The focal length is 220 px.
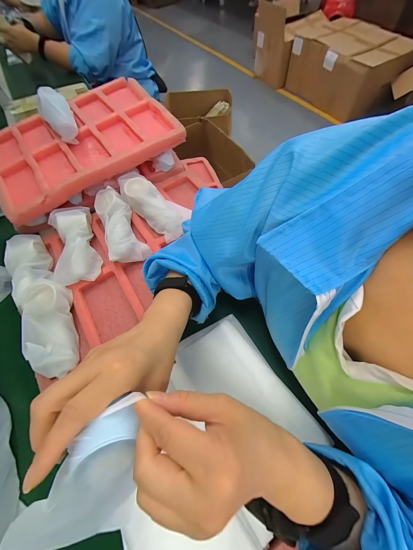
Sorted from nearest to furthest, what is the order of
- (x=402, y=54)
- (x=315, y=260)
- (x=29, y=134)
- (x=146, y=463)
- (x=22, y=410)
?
(x=146, y=463) → (x=315, y=260) → (x=22, y=410) → (x=29, y=134) → (x=402, y=54)

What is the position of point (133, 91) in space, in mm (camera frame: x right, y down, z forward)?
(-193, -488, 594)

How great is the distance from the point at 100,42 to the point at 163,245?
96.9 centimetres

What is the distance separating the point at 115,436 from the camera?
0.518ft

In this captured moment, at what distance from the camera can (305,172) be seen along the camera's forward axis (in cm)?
18.4

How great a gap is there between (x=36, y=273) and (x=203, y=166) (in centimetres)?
74.8

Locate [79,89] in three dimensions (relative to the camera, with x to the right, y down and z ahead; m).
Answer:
(-0.449, -0.657, 0.789)

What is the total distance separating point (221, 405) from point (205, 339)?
8.06 inches

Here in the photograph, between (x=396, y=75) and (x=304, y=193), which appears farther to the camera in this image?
(x=396, y=75)

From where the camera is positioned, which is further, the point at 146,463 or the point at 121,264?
the point at 121,264

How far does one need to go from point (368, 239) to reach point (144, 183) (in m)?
0.46

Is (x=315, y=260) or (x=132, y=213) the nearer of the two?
(x=315, y=260)

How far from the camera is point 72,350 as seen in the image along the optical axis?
0.37m

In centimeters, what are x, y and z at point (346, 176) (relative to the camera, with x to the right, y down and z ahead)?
(10.8, -7.6, 17.2)

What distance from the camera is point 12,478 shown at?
316 mm

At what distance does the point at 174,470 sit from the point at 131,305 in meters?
0.32

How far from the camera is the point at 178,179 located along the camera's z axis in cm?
57.6

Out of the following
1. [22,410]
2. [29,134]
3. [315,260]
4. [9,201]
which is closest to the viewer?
[315,260]

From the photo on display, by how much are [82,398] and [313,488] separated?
0.649 ft

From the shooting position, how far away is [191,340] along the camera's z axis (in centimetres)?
39.0

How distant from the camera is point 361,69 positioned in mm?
1625

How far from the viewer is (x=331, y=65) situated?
1693 millimetres

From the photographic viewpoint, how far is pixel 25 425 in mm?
364
